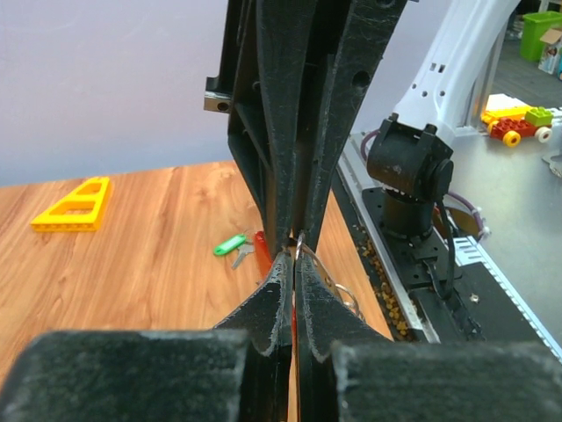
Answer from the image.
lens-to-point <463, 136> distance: 714 mm
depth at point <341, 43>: 146 mm
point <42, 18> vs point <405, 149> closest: point <405, 149>
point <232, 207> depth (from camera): 579 mm
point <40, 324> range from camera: 425 mm
